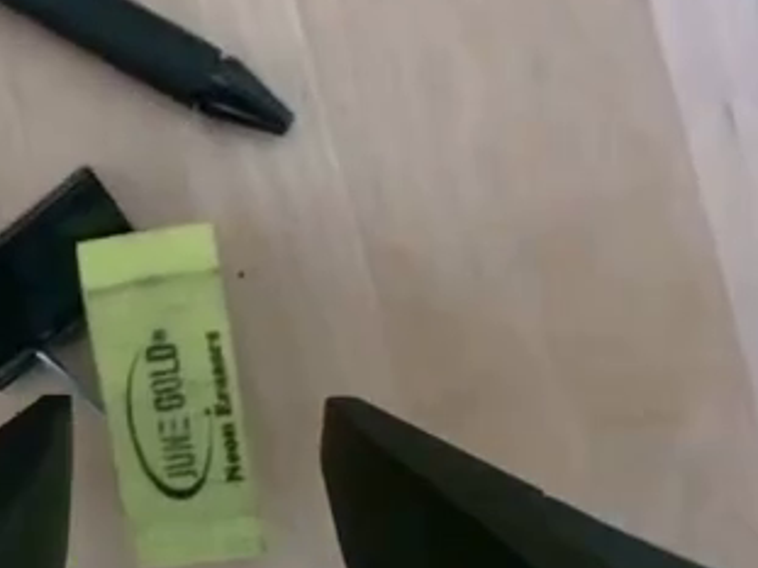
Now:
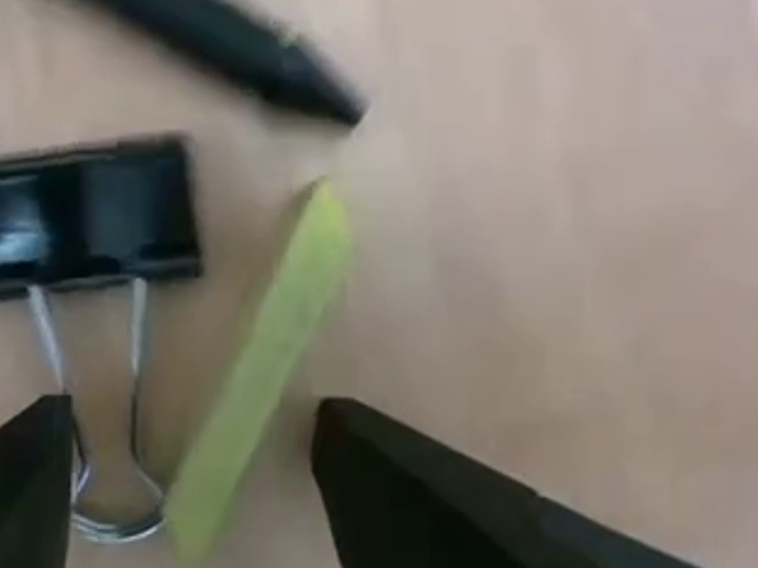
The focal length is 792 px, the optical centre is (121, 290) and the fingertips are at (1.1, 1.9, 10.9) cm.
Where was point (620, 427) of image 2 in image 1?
[538, 397]
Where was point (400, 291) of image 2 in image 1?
[334, 284]
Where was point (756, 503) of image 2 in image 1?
[662, 463]
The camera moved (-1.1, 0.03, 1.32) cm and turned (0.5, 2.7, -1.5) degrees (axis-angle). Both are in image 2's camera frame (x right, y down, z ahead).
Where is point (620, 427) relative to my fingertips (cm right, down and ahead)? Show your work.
Same point in image 1: (538, 397)
Lens distortion: small
Without the rotation = (538, 397) rotated by (-0.5, -2.7, 1.5) degrees = (489, 412)
Disparity in x = 489 − 620 = -131 px
Pixels from centre = 489 − 121 = 368 px
Depth = (focal length × move right − pixels from centre × move ahead) ÷ disparity = (792 × (-1.1) − 368 × 1.32) ÷ (-131) = (-871.2 − 485.76) ÷ (-131) = -1356.96 ÷ (-131) = 10.4 cm
Right of the camera = (x − centre x) × depth ÷ focal length = (620 − 121) × 10.4 ÷ 792 = 6.6 cm
Down from the camera = (y − centre y) × depth ÷ focal length = (427 − 290) × 10.4 ÷ 792 = 1.8 cm
From the fingertips = (right, down, depth) − fingertips = (6.6, 1.8, 10.4) − (1.1, 1.9, 10.9) = (5.5, -0.1, -0.5) cm
If I closed now, would that point be between the fingertips? no
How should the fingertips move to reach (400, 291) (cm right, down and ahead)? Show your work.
Same point in image 1: (334, 284)
Lens distortion: small
Without the rotation = (334, 284) rotated by (-0.5, -2.7, 1.5) degrees = (294, 296)
Disparity in x = 294 − 400 = -106 px
Pixels from centre = 294 − 121 = 173 px
Depth = (focal length × move right − pixels from centre × move ahead) ÷ disparity = (792 × (-1.1) − 173 × 1.32) ÷ (-106) = (-871.2 − 228.36) ÷ (-106) = -1099.56 ÷ (-106) = 10.4 cm
Right of the camera = (x − centre x) × depth ÷ focal length = (400 − 121) × 10.4 ÷ 792 = 3.7 cm
Down from the camera = (y − centre y) × depth ÷ focal length = (291 − 290) × 10.4 ÷ 792 = 0.0 cm
From the fingertips = (right, down, depth) − fingertips = (3.7, 0.0, 10.4) − (1.1, 1.9, 10.9) = (2.6, -1.9, -0.5) cm
If I closed now, would that point be between the fingertips? no
